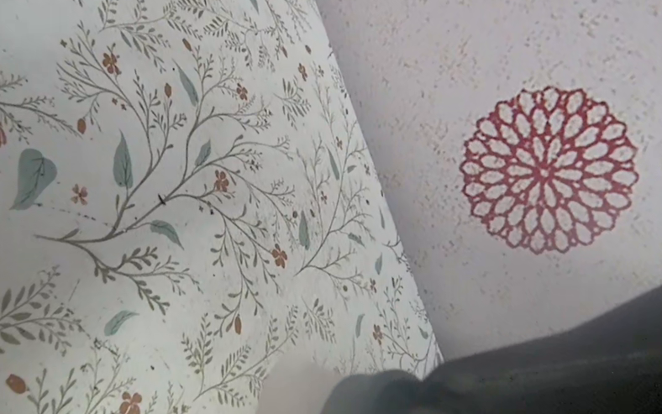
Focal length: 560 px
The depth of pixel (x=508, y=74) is 64.0 centimetres.
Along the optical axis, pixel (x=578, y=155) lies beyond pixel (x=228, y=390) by 31.8 centimetres.
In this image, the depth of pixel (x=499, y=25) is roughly 63.2 centimetres.
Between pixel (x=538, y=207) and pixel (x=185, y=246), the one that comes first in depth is pixel (x=185, y=246).
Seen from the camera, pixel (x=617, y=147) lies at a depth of 61.6 centimetres.
